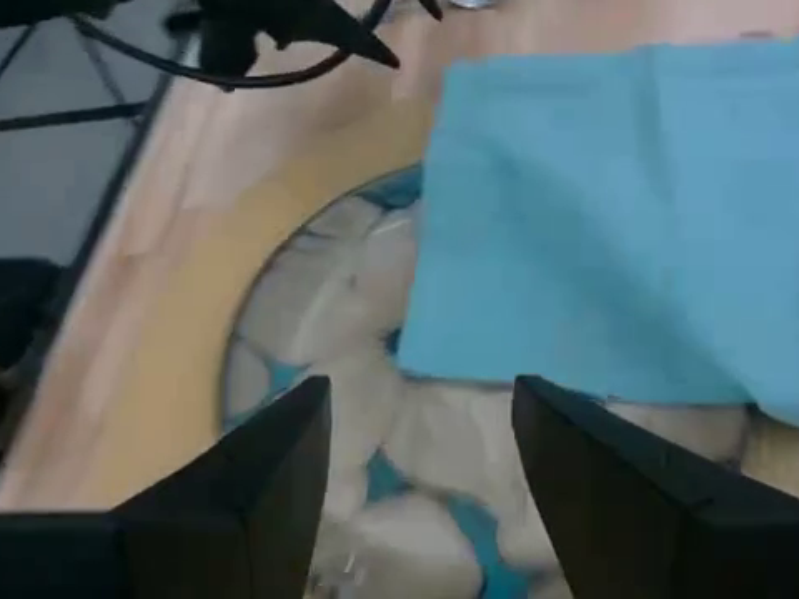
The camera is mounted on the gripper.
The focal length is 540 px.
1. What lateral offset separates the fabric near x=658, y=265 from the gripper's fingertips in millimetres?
Right: 104 millimetres
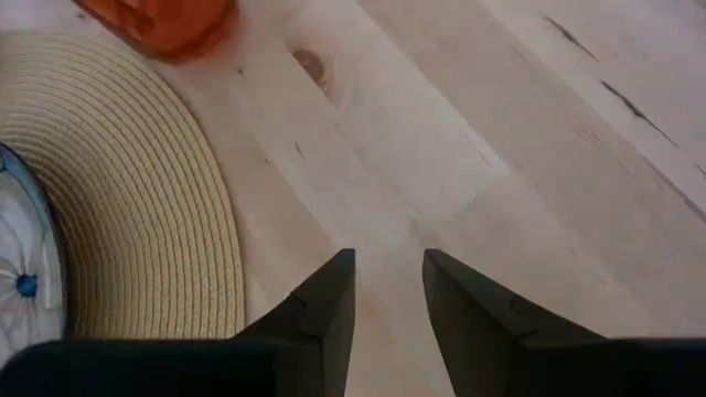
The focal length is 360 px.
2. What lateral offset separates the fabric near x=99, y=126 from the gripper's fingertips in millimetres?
Left: 169 millimetres
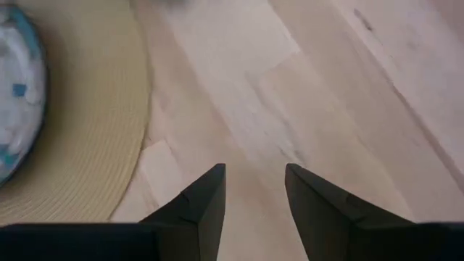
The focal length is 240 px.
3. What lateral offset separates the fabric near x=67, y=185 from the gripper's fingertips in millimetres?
Left: 169 millimetres
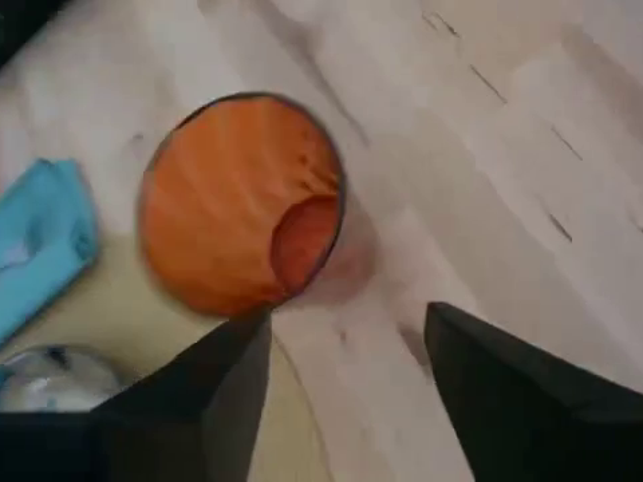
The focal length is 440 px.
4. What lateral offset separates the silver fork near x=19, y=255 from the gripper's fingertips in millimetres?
Left: 239 millimetres
